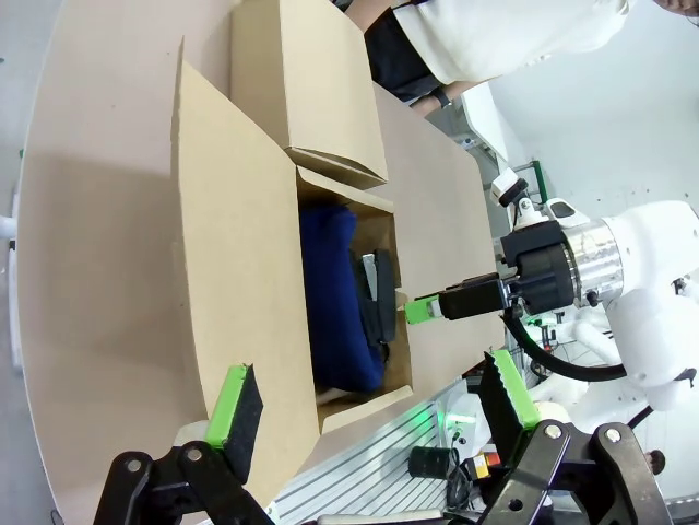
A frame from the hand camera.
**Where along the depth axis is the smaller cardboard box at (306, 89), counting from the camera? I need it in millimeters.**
around 377mm

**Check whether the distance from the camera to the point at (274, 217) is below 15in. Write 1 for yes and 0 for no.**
1

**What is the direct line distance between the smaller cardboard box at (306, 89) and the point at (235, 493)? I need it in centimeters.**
around 38cm

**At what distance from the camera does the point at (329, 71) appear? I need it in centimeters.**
around 42cm

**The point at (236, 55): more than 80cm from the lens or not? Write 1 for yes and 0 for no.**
0

